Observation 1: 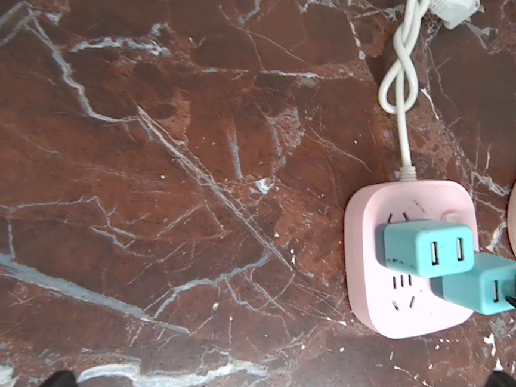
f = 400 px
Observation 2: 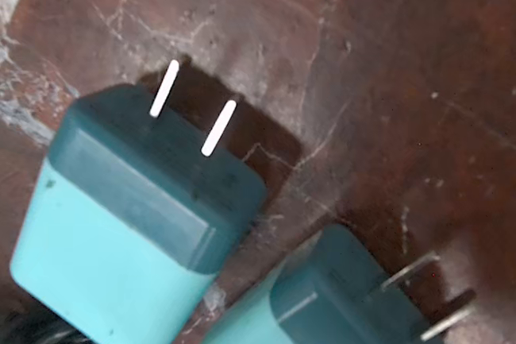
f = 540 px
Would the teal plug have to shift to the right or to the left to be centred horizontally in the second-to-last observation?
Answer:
Left
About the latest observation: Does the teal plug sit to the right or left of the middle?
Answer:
Left
